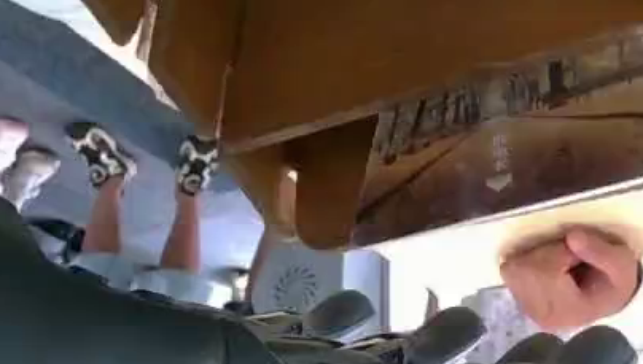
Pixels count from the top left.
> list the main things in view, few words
legs, shoes, brown panels, printed picture, hand, gripper tips
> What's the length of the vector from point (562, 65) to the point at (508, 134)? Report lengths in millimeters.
18
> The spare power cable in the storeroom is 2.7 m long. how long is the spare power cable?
The spare power cable is 2.7 m long.
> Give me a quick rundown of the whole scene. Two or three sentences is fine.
The view looks upside down, with brown panels across the top and a printed picture panel on the right. Someone's bare legs and patterned shoes show on the left, and a hand is at the lower right. Dark rounded gripper tips line the bottom edge.
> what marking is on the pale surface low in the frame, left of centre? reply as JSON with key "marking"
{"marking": "radial swirl of short curved lines"}
